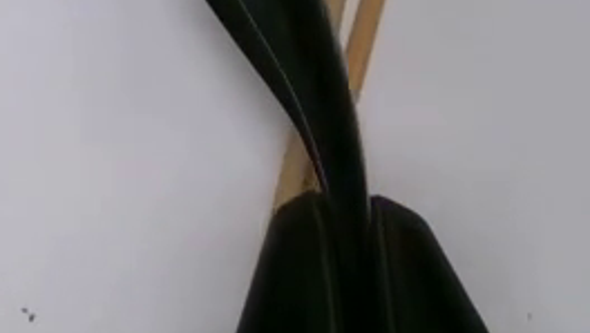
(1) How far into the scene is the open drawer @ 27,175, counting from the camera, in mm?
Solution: 192 mm
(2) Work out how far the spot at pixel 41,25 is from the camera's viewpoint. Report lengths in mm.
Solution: 195 mm
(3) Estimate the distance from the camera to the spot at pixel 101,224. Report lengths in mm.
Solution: 192 mm
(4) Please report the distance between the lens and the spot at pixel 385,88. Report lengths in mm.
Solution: 204 mm
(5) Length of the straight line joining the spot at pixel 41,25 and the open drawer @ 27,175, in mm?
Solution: 39 mm
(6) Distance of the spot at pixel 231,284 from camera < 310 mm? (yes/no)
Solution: Yes
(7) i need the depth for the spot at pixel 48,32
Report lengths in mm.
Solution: 195 mm
